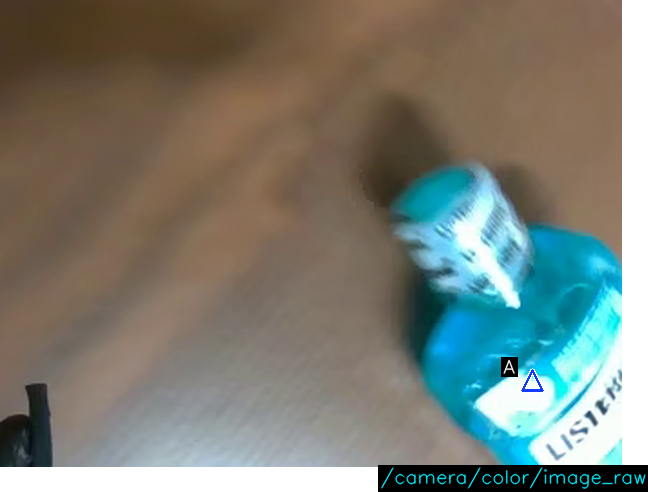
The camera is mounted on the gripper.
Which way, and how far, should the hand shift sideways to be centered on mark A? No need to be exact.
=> 6 centimeters to the right, approximately.
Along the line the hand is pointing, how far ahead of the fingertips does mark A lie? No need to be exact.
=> I'd say 8 centimeters.
